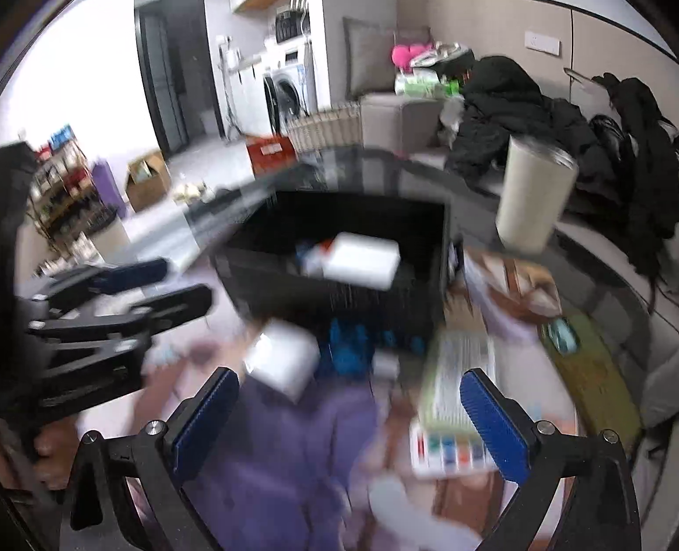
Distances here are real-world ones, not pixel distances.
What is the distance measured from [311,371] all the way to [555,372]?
20.2 cm

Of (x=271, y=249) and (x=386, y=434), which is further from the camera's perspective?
(x=271, y=249)

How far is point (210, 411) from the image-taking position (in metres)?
0.079

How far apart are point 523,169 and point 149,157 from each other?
93.31 inches

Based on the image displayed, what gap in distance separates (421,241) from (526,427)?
0.201 m

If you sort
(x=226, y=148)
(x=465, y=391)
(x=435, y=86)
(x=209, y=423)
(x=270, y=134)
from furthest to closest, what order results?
1. (x=226, y=148)
2. (x=270, y=134)
3. (x=435, y=86)
4. (x=465, y=391)
5. (x=209, y=423)

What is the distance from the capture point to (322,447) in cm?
14.7

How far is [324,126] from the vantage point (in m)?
1.002

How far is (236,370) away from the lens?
0.636 feet

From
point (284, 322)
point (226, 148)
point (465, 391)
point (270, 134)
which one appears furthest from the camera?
point (226, 148)

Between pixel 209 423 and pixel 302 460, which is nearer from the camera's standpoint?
pixel 209 423

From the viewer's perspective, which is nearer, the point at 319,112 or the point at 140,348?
the point at 140,348

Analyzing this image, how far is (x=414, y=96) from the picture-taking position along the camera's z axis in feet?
2.446

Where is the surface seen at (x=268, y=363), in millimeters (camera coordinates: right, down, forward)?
(-48, 58, 168)

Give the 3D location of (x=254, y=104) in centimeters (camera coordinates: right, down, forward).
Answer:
(-78.2, -158.9, 202.4)

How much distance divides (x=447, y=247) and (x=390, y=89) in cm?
140.0

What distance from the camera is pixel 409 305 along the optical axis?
0.145 m

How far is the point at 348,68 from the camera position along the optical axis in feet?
3.693

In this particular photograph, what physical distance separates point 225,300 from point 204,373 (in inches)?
3.15

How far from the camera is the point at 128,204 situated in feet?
5.719

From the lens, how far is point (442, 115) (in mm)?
767

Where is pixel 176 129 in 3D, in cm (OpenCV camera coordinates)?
(-197.8, -181.4, 246.7)

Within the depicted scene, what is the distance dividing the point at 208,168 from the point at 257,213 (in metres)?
2.249
